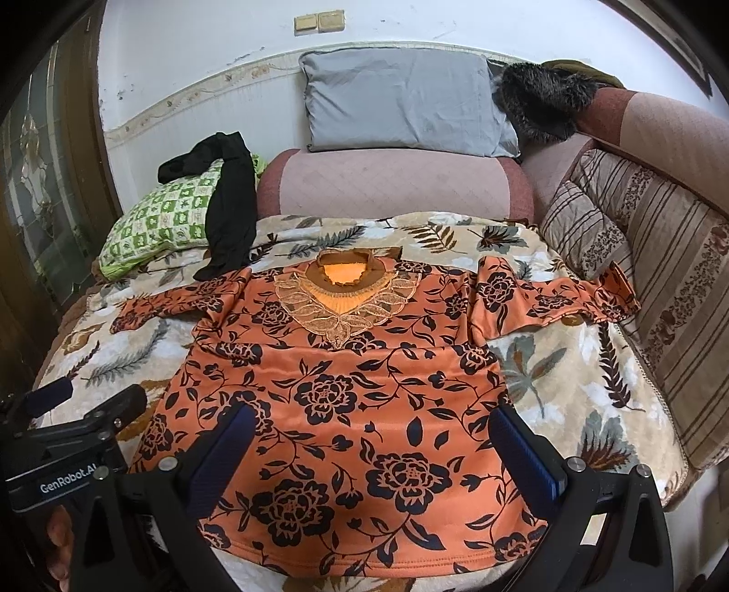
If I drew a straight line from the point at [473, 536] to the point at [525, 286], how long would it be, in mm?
~442mm.
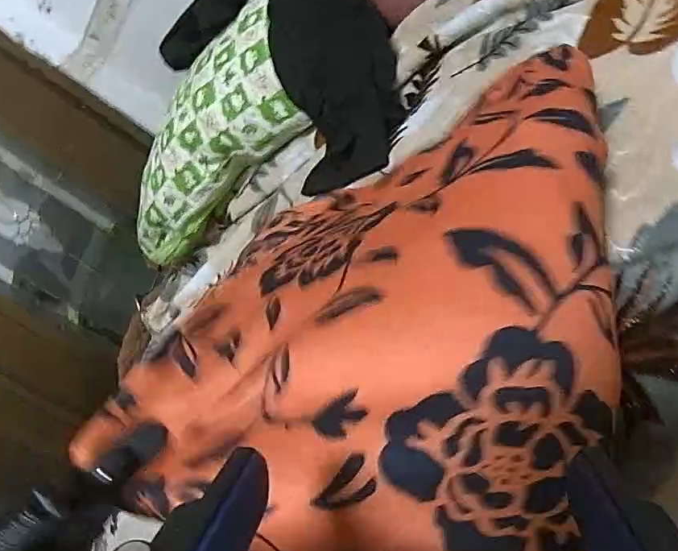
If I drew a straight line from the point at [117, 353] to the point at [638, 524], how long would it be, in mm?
~1292mm.
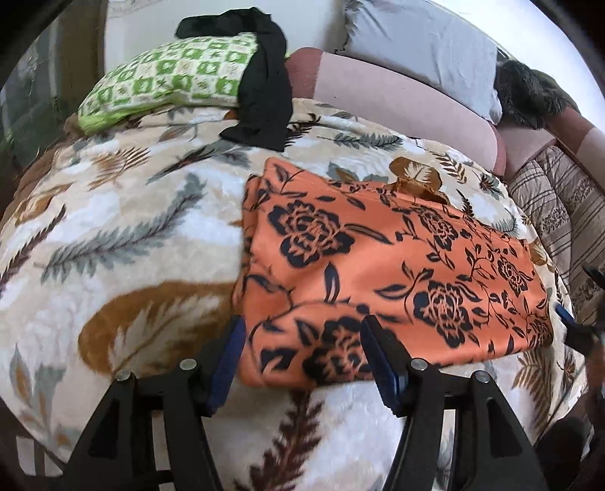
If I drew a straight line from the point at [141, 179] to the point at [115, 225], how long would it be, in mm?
~94mm.
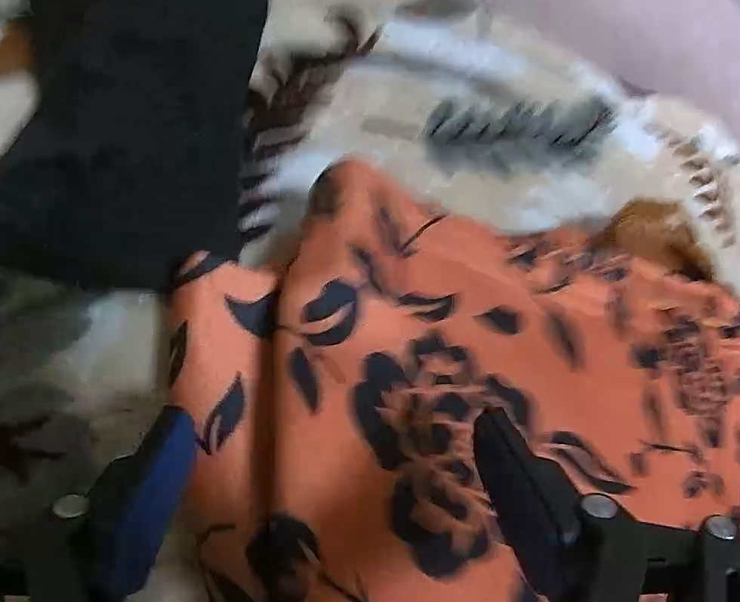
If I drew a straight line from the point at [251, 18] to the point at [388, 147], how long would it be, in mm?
~92mm.
